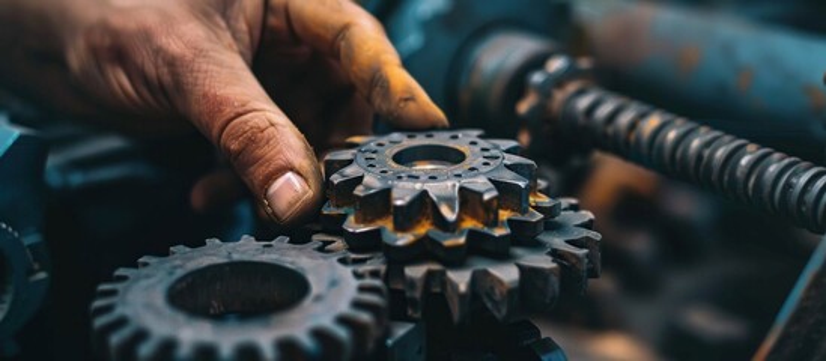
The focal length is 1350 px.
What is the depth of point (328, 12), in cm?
57.1
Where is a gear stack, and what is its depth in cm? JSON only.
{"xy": [458, 224], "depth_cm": 42.8}
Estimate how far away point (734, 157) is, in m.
0.52
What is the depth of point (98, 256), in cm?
62.3
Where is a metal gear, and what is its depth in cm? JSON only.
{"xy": [494, 273], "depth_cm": 41.5}
